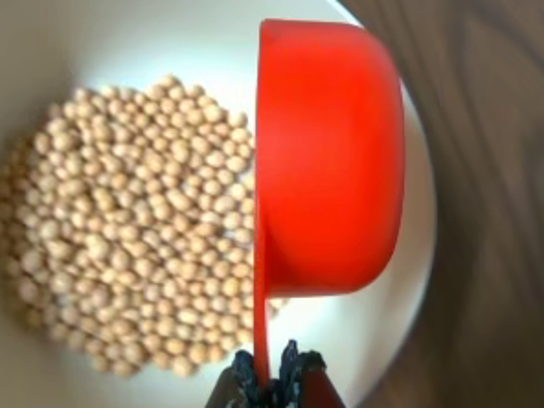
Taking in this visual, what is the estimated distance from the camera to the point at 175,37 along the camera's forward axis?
0.224 meters

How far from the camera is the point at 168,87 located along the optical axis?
0.237 metres

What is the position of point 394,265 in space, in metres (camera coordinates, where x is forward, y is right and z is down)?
(0.185, 0.038, 0.019)

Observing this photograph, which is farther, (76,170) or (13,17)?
(76,170)

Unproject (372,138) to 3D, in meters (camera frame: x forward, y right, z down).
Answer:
(0.106, 0.018, -0.012)

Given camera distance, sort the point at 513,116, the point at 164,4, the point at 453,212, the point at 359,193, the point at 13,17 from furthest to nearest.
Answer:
the point at 513,116 → the point at 453,212 → the point at 164,4 → the point at 13,17 → the point at 359,193

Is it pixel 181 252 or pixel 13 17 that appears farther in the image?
pixel 181 252

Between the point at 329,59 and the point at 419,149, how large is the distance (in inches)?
3.27

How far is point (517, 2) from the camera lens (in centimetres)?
34.5

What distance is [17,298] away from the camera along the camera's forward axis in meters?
0.204

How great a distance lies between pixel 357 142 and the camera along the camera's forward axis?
0.345 feet

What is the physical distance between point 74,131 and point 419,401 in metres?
0.189

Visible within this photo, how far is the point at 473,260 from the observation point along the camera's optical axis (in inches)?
11.63

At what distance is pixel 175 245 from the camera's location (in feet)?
0.724

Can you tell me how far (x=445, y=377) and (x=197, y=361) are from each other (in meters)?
0.126

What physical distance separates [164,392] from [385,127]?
5.40 inches

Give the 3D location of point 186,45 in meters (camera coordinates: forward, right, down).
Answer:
(0.226, -0.033, -0.061)

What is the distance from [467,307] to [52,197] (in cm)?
19.5

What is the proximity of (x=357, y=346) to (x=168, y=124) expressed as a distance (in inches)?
4.46

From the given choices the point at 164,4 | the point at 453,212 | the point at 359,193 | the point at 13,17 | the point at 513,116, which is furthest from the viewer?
the point at 513,116

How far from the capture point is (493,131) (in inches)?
12.50

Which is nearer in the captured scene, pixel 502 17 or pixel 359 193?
pixel 359 193

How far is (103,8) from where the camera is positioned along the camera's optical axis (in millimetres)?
207
